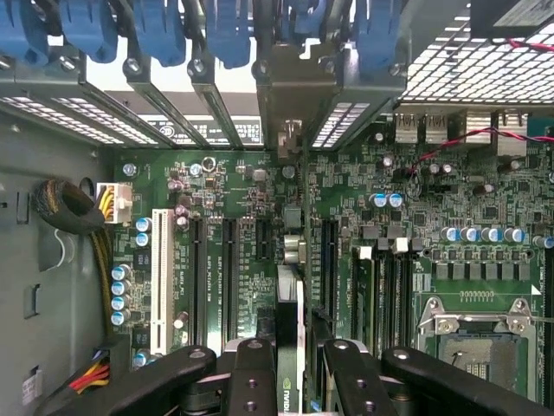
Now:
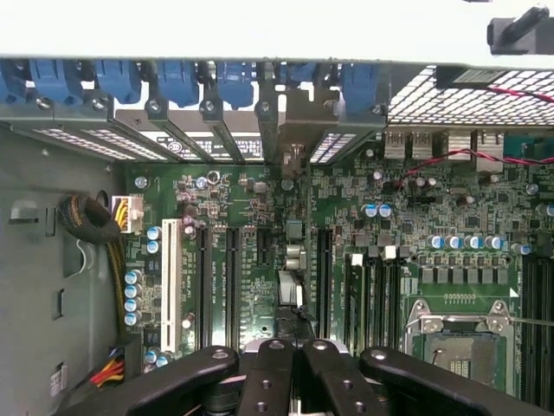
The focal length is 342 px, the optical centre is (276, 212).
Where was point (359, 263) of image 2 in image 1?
[368, 257]
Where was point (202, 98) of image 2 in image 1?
[190, 56]
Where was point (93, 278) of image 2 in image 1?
[75, 273]
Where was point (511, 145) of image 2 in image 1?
[534, 128]
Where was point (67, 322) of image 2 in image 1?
[44, 322]
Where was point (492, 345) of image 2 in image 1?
[513, 347]
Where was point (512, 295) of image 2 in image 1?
[533, 292]
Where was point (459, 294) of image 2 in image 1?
[476, 291]
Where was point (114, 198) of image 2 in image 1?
[99, 185]
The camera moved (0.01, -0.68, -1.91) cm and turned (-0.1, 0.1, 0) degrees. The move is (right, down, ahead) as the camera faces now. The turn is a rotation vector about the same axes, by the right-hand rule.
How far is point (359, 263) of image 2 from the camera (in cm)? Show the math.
In image 1: (368, 257)
Lens distortion: small
Corrected for the turn = (368, 257) rotated by (0.1, -0.1, 0) degrees = (367, 256)
Disparity in x = 367 - 359 = 8 px, too small to triangulate
Depth by eye ~ 21.5 cm
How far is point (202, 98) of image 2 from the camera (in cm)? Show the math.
In image 1: (190, 56)
Lens distortion: small
Corrected for the turn = (190, 56) rotated by (0.1, -0.1, 0) degrees = (189, 55)
Disparity in y = 55 - 98 = -43 px
Pixels from centre = 55 - 212 = -157 px
Depth = (focal length * move down - pixels from centre * move ahead) / disparity = (342 * (-0.68) - (-157) * (-1.91)) / (-43) = (-232.56 - 299.87) / (-43) = -532.43 / (-43) = 12.4 cm
